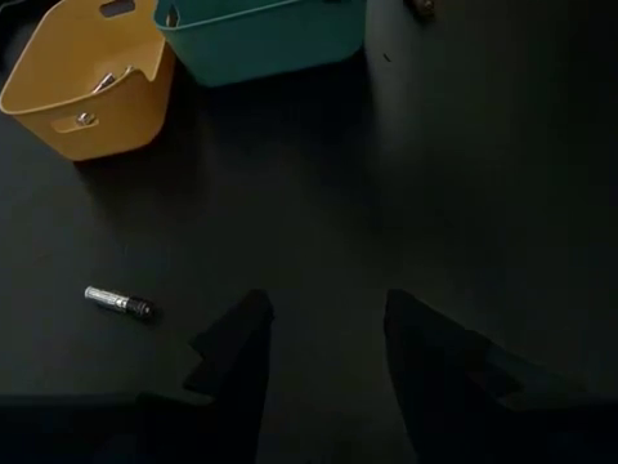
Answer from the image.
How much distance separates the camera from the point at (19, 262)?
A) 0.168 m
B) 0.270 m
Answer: B) 0.270 m
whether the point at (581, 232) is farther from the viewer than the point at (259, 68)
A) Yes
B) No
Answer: B) No
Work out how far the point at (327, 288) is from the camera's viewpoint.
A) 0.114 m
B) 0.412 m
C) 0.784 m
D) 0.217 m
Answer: D) 0.217 m
